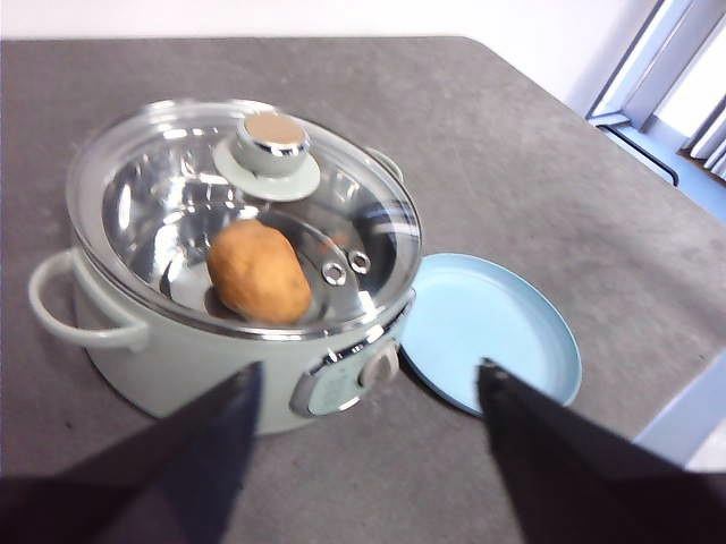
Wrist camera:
Q1. What is the depth value of the point at (279,241), in centimetres? Return JSON.
A1. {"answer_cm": 39.1}

Q2. i need the depth for the orange-brown potato at (260,270)
(in centimetres) Return JSON.
A2. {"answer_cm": 36.7}

Q3. The point at (462,248) or the point at (259,401): which one is nearer the camera? Return JSON.
A3. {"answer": "point at (259,401)"}

Q4. Distance of the point at (357,423) from the lens, in centimetres? Return JSON.
A4. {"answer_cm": 42.1}

Q5. What is the distance between the orange-brown potato at (260,270) and the point at (279,241), measured point to point, in centimetres? Return JSON.
A5. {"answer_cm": 3.4}

Q6. What's the distance from my viewpoint to the point at (545,484), in centimetres? Return JSON.
A6. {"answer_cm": 9.6}

Q7. Tell me: the point at (579,322) or the point at (15,334), which is nearer the camera? Return JSON.
A7. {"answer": "point at (15,334)"}

